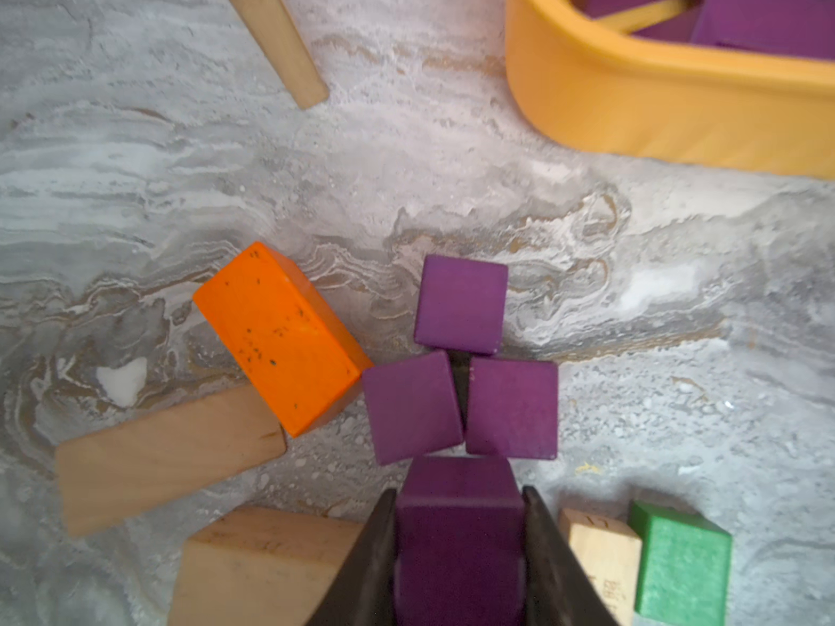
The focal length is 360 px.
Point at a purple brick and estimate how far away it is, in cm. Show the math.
Pixel: (409, 387)
Endpoints: (369, 416), (456, 398)
Apparent span = √((456 − 369)² + (416 − 398)²) = 89 px
Actual span ≈ 2.9 cm
Distance from the camera = focal length × actual span ÷ apparent span = 360 × 2.9 ÷ 89 = 11.7 cm
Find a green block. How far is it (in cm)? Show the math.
Pixel: (686, 547)
Endpoints: (640, 562), (728, 571)
Apparent span = √((728 − 640)² + (571 − 562)²) = 88 px
Actual span ≈ 2.9 cm
Distance from the camera = focal length × actual span ÷ apparent span = 360 × 2.9 ÷ 88 = 11.9 cm
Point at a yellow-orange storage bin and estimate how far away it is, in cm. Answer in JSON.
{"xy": [611, 91], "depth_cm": 10.9}
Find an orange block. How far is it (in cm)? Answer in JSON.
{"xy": [302, 360], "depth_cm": 12.0}
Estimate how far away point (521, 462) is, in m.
0.141
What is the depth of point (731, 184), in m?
0.157
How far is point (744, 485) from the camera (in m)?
0.139
